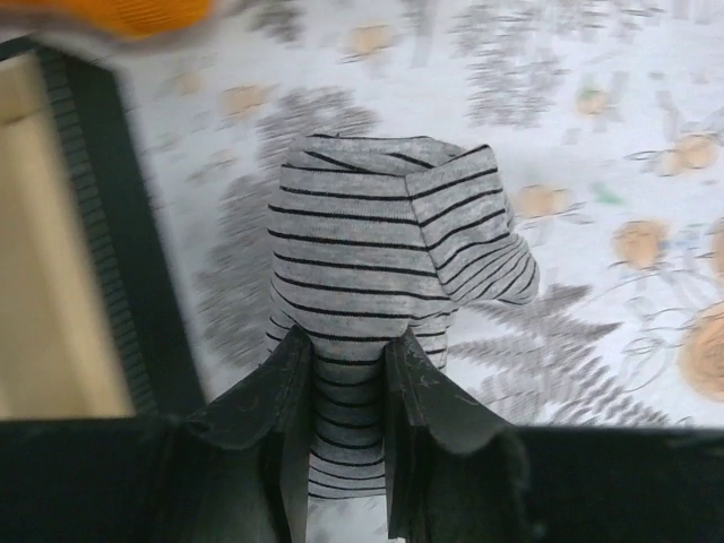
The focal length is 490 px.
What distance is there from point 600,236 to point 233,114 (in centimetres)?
16.0

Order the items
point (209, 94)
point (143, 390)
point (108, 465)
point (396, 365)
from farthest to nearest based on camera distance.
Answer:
1. point (209, 94)
2. point (143, 390)
3. point (396, 365)
4. point (108, 465)

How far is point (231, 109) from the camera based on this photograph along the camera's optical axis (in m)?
0.211

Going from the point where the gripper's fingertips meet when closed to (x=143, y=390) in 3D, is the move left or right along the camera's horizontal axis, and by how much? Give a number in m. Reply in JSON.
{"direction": "left", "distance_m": 0.083}

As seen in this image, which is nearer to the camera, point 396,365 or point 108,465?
point 108,465

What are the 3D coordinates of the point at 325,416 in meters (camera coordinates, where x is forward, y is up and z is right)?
(0.126, -0.038, -0.010)

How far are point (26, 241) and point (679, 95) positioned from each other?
281 mm

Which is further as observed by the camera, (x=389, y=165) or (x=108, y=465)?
(x=389, y=165)

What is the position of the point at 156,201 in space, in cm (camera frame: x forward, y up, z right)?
(22.2, 3.2, -9.4)

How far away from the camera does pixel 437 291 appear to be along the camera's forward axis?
4.84 inches

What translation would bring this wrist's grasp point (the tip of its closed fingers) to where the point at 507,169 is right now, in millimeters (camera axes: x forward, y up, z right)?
(45, 61, 60)

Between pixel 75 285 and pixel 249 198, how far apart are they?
0.098m

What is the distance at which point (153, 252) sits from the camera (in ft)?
0.699

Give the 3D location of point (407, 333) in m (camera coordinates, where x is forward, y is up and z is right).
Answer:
(0.124, -0.016, 0.012)

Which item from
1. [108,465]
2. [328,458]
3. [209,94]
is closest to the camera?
[108,465]

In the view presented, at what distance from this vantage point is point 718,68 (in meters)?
0.176

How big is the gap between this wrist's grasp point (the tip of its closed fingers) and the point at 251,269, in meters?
0.087

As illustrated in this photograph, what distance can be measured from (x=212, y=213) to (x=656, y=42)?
0.624ft

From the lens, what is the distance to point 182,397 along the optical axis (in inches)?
8.27

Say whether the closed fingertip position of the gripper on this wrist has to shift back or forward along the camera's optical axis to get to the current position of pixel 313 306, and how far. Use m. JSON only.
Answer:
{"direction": "back", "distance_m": 0.028}

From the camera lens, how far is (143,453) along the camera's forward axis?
0.037 metres

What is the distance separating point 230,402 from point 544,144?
0.523 ft

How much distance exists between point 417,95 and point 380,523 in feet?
0.627

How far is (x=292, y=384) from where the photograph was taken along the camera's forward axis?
9.4cm

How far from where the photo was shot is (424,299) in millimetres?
122

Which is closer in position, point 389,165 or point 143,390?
point 389,165

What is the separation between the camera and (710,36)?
6.90 inches
